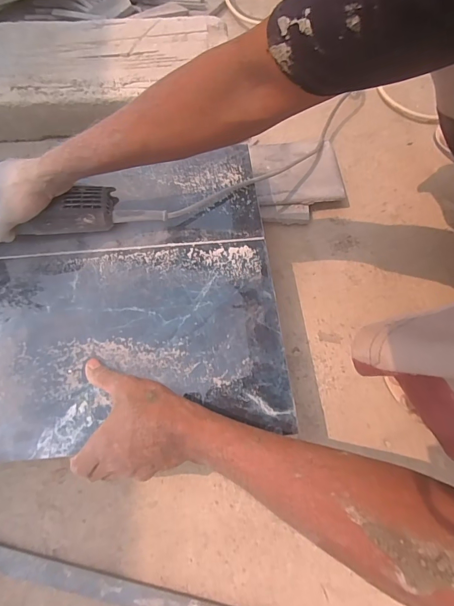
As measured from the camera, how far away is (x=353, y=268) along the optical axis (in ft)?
2.04

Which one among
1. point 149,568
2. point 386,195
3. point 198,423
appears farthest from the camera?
point 386,195

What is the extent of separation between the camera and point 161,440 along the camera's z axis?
0.39 meters

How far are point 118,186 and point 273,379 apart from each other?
1.080 ft

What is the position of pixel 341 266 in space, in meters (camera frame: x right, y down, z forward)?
(0.180, -0.065, 0.621)

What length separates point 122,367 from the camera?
17.69 inches

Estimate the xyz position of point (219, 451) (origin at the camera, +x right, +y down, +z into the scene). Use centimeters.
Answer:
(-0.9, 12.5, 36.4)

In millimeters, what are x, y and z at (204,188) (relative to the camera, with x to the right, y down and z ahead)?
(-34, -168, 527)

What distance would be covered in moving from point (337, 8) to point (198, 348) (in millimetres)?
355

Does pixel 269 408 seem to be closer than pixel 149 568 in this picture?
Yes

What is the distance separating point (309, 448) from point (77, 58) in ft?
2.23

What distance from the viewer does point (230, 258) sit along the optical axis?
0.50 meters

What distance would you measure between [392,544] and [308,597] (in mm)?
289

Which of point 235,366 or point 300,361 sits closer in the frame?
point 235,366

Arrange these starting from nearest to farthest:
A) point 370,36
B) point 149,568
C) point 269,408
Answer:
1. point 370,36
2. point 269,408
3. point 149,568

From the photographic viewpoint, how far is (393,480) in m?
0.32

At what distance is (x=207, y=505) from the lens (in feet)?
1.73

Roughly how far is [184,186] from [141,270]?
5.51 inches

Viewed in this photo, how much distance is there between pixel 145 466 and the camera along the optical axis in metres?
0.41

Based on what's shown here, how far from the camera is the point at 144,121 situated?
13.18 inches

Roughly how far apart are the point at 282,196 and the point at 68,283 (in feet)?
1.18

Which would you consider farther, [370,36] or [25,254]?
[25,254]

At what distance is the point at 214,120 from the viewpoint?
1.088 ft
